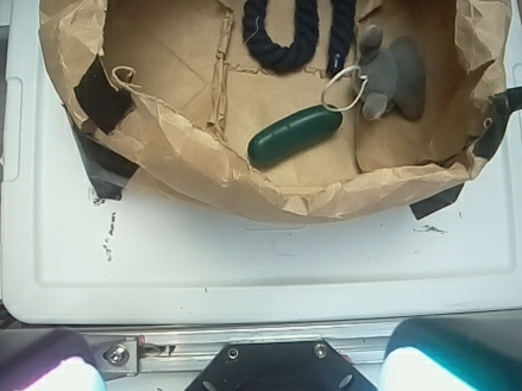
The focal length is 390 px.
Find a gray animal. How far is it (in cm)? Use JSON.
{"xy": [394, 69], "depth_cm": 27.5}
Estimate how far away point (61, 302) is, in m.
0.289
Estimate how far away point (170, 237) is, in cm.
29.1
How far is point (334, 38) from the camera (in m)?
0.289
